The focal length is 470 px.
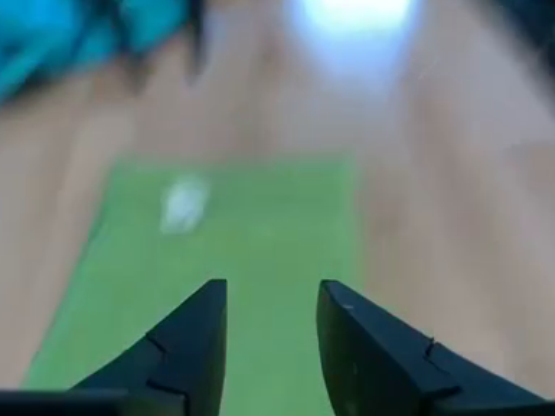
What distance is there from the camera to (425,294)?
0.237m

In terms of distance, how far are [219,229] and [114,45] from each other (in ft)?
0.775

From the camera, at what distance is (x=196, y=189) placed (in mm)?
296

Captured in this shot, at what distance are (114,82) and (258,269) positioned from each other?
233mm

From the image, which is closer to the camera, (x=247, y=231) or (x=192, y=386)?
(x=192, y=386)

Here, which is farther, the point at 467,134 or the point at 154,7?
the point at 154,7

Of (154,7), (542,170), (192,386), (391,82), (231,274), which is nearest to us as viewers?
(192,386)

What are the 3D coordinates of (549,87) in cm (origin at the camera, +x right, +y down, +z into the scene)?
(18.1, -8.1, 33.3)

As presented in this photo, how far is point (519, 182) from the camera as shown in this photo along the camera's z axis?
281 millimetres

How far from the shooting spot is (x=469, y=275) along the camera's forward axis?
24.2cm

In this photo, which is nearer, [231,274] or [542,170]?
[231,274]

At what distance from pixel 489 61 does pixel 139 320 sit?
305 millimetres

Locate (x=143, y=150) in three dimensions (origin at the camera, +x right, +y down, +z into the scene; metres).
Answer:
(-0.096, -0.041, 0.326)

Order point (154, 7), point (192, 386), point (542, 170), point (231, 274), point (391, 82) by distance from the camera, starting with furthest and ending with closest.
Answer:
1. point (154, 7)
2. point (391, 82)
3. point (542, 170)
4. point (231, 274)
5. point (192, 386)

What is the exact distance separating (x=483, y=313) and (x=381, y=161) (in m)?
0.111

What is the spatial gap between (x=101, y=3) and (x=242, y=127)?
0.604 feet

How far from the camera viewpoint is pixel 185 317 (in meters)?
0.080

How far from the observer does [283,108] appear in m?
0.343

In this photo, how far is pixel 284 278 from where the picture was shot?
0.815 feet

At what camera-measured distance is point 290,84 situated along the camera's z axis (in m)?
0.362

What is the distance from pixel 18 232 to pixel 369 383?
278 millimetres

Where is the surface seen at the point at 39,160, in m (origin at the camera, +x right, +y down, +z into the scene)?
(-0.176, -0.035, 0.330)

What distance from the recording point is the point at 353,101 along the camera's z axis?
0.342 meters
